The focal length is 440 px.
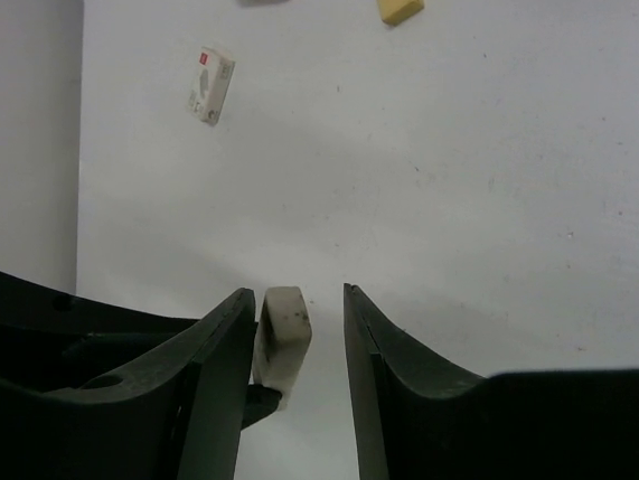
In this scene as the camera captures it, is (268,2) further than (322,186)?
Yes

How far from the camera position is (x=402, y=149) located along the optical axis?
258mm

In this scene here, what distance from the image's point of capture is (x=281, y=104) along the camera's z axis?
32.4 centimetres

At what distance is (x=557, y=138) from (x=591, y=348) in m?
0.097

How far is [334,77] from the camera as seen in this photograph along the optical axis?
28.8 centimetres

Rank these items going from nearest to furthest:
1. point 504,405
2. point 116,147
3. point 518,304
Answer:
1. point 504,405
2. point 518,304
3. point 116,147

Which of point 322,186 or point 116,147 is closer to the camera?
point 322,186

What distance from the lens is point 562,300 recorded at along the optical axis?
0.678ft

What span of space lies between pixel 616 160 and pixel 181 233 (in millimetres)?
358

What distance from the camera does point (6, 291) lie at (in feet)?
0.519

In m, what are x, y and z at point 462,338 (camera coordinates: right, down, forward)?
(0.078, 0.054, 0.242)

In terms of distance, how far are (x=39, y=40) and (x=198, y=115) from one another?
0.380 meters

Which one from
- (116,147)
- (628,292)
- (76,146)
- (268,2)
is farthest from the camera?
(76,146)

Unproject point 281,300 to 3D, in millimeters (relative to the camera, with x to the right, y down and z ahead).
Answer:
(-12, 20, 144)

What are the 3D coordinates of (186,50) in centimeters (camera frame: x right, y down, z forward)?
(-12.3, -17.5, 40.4)

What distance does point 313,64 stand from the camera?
0.299m

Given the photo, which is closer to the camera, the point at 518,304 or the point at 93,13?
the point at 518,304

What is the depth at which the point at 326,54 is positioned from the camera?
0.954 feet

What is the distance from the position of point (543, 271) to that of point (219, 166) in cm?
26.9

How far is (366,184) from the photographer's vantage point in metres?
0.277

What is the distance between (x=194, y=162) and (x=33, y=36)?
0.368 m

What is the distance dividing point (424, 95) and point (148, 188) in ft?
1.097

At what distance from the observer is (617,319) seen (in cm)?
19.3
